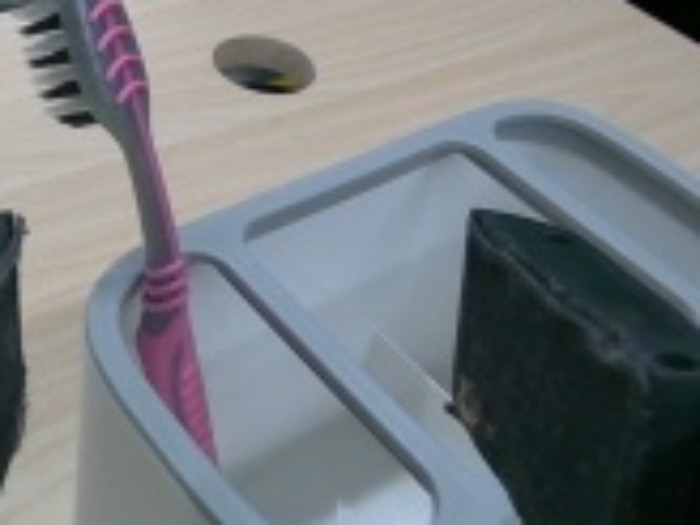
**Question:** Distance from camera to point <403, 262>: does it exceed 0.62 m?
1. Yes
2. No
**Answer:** 2

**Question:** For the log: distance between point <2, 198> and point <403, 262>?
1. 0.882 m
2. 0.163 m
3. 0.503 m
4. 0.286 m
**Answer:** 2

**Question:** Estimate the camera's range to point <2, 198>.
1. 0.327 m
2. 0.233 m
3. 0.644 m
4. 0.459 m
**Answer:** 1

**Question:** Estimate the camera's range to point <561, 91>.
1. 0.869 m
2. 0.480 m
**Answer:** 2

